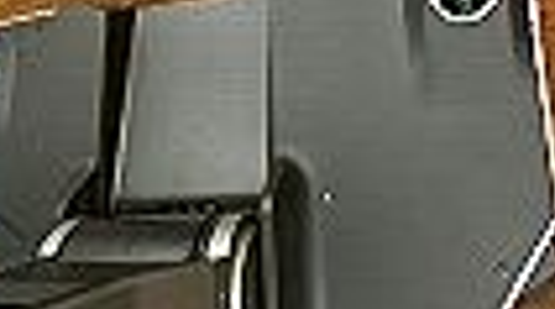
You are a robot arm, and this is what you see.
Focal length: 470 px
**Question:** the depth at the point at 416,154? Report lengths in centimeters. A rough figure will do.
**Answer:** 40 cm

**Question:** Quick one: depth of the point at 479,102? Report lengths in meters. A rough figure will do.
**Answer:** 0.39 m

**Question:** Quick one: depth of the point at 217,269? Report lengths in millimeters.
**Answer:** 336 mm

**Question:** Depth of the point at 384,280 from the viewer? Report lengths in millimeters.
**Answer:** 396 mm

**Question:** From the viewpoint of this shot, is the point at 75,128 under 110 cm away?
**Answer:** Yep

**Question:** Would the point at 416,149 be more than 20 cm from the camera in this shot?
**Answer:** Yep

